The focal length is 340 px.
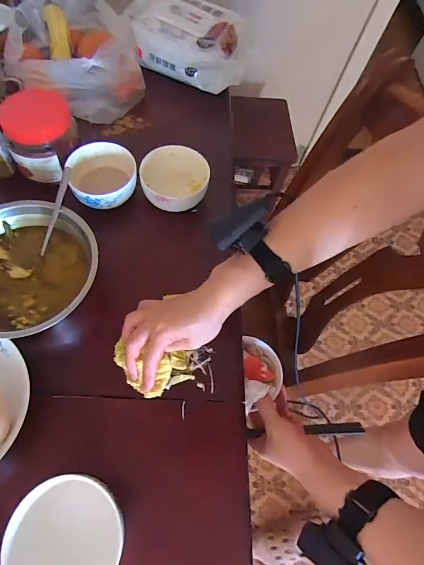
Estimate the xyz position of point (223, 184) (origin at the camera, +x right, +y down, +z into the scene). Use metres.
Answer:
(0.018, -0.177, 0.609)

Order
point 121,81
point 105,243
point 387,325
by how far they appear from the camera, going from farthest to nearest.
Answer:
point 387,325 > point 121,81 > point 105,243

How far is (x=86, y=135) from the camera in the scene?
0.62m

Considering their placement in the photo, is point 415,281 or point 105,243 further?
point 105,243

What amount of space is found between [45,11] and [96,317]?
62.2 centimetres

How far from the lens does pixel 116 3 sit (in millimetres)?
1246

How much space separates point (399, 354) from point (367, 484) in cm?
15.3

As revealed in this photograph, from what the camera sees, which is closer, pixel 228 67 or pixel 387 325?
pixel 228 67

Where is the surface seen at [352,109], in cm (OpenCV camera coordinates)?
(21.0, -26.3, 53.1)

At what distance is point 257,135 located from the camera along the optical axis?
110.5 cm

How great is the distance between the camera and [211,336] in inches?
16.10

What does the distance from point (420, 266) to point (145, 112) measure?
560mm

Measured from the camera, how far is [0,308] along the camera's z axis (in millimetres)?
411

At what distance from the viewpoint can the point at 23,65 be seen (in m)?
0.56

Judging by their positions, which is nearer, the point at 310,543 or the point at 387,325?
the point at 310,543

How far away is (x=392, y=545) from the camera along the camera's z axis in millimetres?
309

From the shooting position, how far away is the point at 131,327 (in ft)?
1.36

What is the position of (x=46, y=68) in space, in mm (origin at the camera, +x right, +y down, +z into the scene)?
(-279, -359, 546)

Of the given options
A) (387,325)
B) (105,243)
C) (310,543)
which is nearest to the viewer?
(310,543)

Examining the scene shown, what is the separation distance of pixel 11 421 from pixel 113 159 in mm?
405

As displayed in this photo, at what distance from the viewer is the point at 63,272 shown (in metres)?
0.45

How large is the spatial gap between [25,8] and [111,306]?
1.962 ft

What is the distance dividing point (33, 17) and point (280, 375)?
796mm
